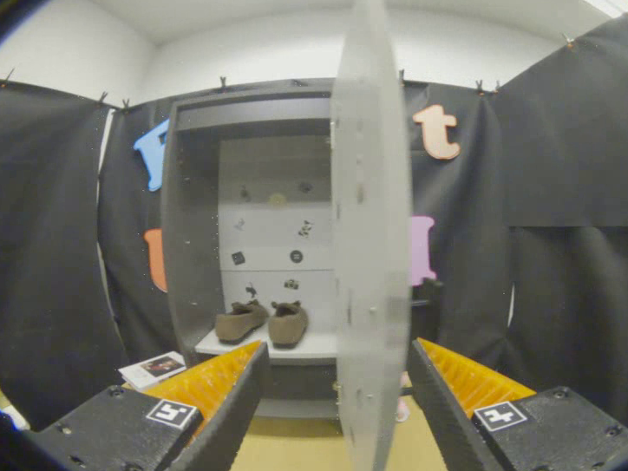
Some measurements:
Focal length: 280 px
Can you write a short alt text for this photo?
A gripper's-eye view of an open cabinet with a pair of shoes inside, set against dark sheeting hung with colourful letters.
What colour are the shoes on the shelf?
The shoes are brown.
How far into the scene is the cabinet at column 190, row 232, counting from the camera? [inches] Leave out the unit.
25.6
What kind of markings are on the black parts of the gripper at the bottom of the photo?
Each side has a square black-and-white marker printed on it.
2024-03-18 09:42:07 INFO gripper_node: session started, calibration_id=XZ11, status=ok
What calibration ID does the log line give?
The calibration ID in the log line is XZ11.
